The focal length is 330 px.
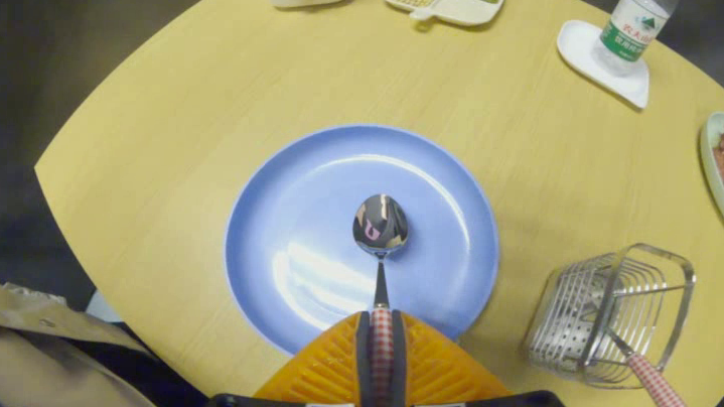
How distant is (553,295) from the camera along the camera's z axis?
214mm

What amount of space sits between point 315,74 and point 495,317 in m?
0.333

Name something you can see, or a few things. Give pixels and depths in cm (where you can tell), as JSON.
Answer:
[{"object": "water bottle", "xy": [641, 16]}, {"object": "metal spoon", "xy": [381, 226]}, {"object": "fork", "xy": [654, 386]}, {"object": "round blue plate", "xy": [296, 214], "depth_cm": 27.4}, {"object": "wire cutlery holder", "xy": [606, 308]}]

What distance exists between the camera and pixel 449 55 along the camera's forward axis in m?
0.329

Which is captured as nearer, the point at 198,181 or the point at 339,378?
the point at 339,378

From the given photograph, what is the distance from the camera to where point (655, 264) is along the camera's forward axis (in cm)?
22.0

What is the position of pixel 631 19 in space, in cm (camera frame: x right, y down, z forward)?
(29.5, -23.0, 21.2)

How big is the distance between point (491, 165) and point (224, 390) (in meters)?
0.345

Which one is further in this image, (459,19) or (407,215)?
(459,19)

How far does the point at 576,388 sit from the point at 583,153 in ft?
0.854

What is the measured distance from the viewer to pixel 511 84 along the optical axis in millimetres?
307

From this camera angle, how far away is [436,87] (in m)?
0.316

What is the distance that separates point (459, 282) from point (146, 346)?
0.319 metres

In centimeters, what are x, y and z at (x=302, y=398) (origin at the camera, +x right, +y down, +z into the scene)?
(-1.9, 6.7, 8.1)

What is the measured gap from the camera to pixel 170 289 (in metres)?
0.276

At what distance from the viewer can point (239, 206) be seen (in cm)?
25.5

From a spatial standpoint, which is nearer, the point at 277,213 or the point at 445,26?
the point at 277,213

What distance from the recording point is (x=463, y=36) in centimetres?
33.7
